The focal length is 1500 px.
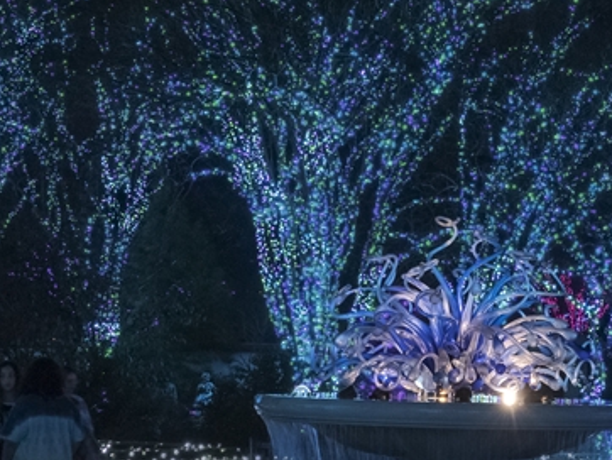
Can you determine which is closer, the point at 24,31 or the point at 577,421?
the point at 577,421

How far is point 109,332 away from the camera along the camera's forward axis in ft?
80.0

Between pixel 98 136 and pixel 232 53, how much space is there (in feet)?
15.2

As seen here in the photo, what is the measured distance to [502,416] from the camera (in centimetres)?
1023

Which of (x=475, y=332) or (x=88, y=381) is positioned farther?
(x=88, y=381)

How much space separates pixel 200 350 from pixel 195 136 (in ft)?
24.9

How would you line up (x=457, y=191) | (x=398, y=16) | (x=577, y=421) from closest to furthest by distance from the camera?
(x=577, y=421) → (x=398, y=16) → (x=457, y=191)

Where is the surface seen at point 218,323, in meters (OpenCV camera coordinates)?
(-1.90, 2.05, 32.88)

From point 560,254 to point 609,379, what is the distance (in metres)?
2.69

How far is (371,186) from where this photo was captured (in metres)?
25.7

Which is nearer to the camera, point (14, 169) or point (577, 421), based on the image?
point (577, 421)

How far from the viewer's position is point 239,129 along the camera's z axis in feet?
73.6

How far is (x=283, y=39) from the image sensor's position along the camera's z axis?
21.3 m

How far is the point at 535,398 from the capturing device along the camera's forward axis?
11.1 metres

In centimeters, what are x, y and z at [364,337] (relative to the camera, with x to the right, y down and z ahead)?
(45, 82, 1148)

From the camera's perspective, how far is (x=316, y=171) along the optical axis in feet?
72.3

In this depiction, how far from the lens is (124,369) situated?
23567mm

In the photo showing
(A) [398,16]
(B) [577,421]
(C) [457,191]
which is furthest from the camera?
(C) [457,191]

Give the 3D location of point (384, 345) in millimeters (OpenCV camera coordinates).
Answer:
(601, 886, 11455)

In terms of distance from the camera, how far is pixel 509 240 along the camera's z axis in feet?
71.0

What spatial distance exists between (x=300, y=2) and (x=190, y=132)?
4240 millimetres

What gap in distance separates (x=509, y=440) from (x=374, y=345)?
5.02 feet

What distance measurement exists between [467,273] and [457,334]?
57 centimetres
